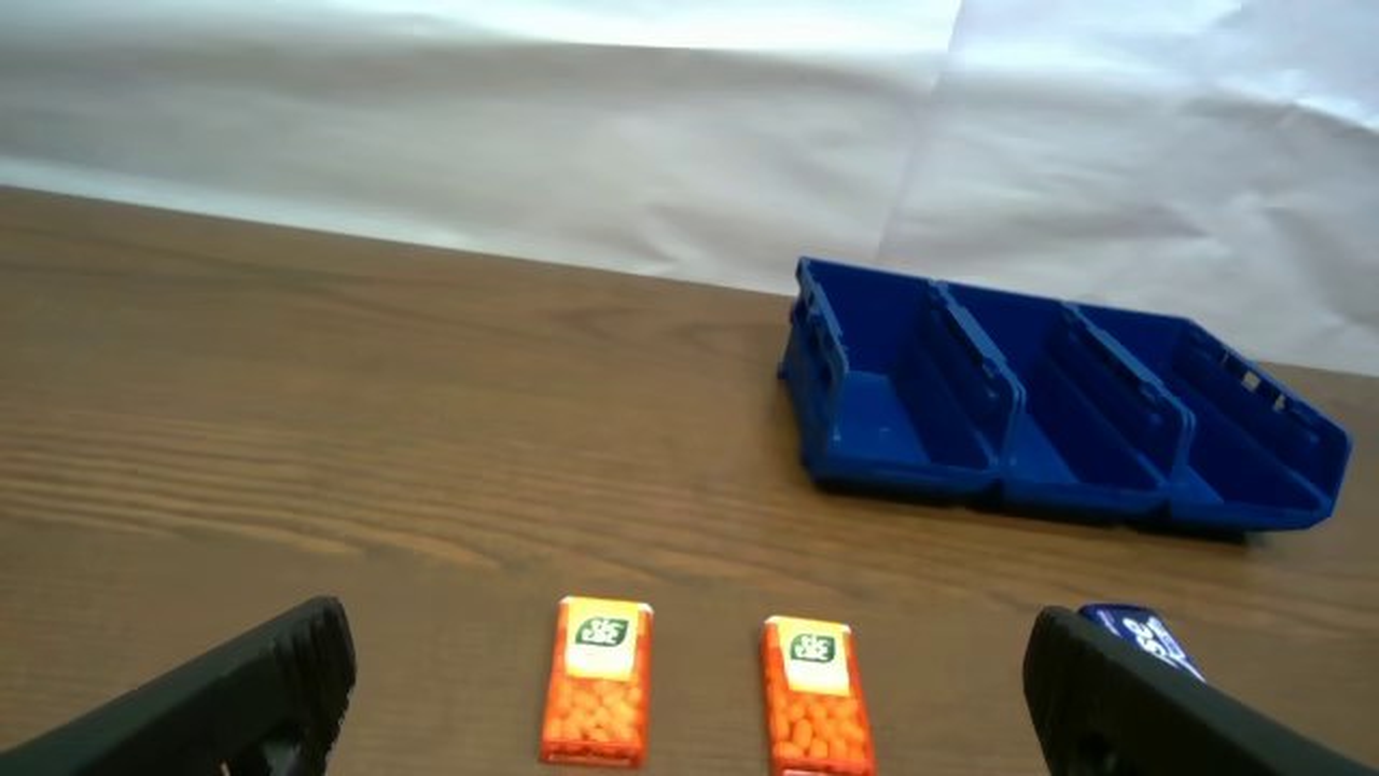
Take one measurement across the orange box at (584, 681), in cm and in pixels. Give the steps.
Real size ≈ 3.7 cm
Endpoints: (550, 679), (647, 685)
Size in the image = √((647 - 550)² + (685 - 679)²) = 97 px
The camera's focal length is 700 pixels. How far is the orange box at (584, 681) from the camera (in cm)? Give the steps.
Depth = focal length · real size / size in the image = 700 · 3.7 / 97 = 26.7 cm
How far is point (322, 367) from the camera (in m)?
0.42
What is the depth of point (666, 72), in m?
0.53
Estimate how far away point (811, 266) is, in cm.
47.8
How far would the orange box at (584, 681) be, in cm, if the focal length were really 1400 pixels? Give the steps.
Depth = focal length · real size / size in the image = 1400 · 3.7 / 97 = 53.4 cm
